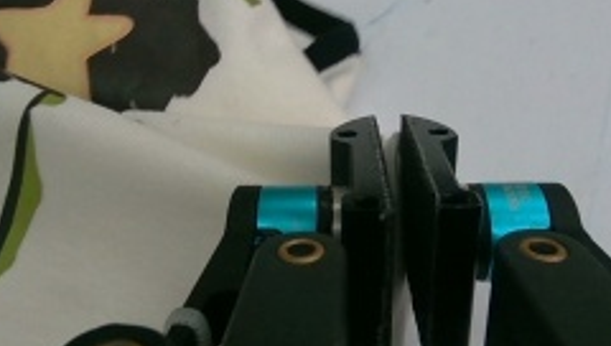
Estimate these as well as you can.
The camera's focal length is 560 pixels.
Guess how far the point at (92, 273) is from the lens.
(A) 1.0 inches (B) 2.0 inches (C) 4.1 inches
(C)
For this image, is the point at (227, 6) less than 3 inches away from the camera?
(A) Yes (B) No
(B)
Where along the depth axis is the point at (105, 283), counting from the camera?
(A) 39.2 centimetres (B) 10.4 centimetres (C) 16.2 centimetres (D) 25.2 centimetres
(B)
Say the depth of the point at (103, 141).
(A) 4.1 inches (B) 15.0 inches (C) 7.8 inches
(A)
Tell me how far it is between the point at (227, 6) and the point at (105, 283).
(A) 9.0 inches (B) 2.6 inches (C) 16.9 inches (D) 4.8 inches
(B)
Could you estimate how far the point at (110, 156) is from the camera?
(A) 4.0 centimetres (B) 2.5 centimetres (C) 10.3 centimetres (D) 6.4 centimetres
(C)
